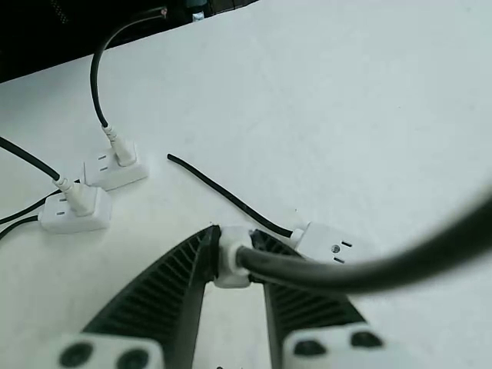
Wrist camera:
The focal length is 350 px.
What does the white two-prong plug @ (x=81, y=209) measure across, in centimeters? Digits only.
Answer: 5.3
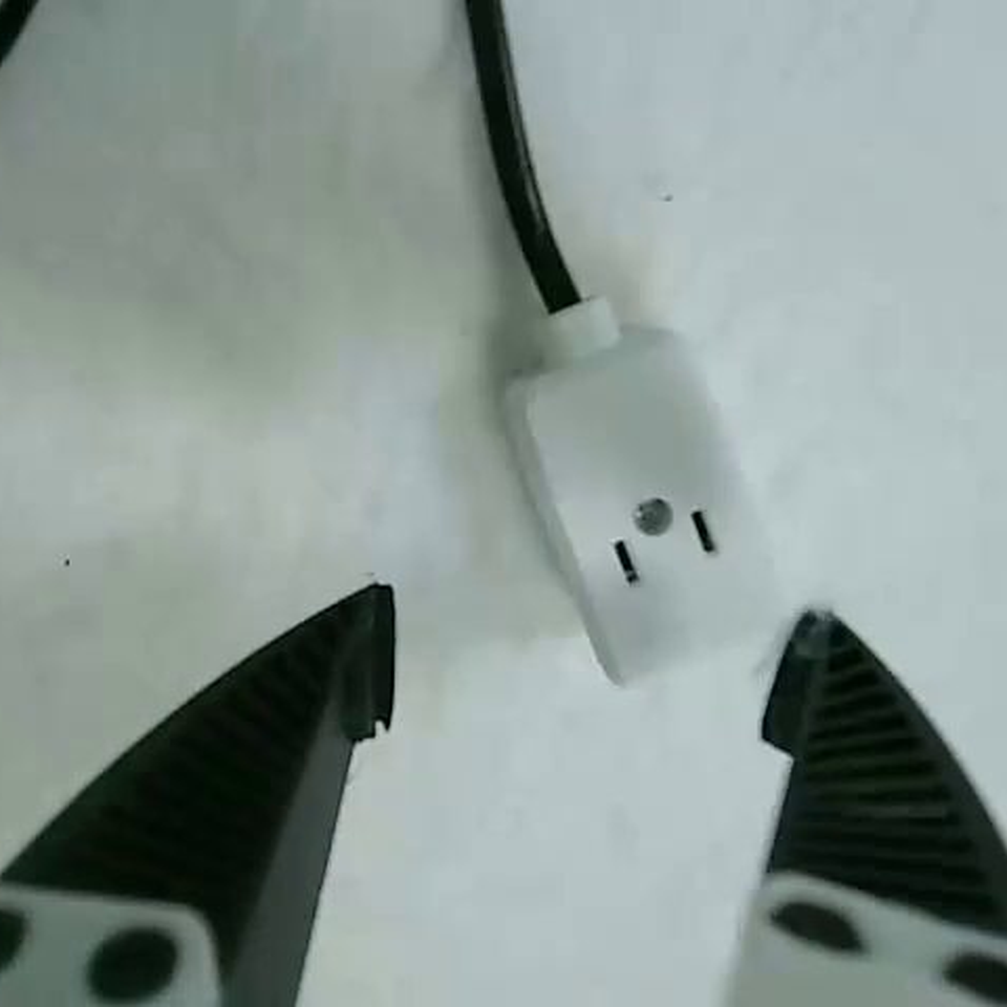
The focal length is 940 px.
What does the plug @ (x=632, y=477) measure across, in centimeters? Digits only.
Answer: 3.0
